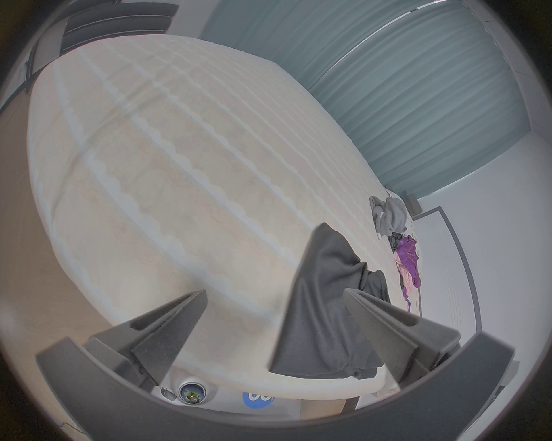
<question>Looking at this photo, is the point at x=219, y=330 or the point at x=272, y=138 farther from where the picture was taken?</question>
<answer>the point at x=272, y=138</answer>
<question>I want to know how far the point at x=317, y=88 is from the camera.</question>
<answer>about 1103 mm</answer>
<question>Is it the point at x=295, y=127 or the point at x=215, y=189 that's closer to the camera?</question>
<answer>the point at x=215, y=189</answer>
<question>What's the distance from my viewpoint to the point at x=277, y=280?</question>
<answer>about 169 mm</answer>
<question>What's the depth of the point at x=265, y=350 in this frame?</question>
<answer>about 125 mm</answer>
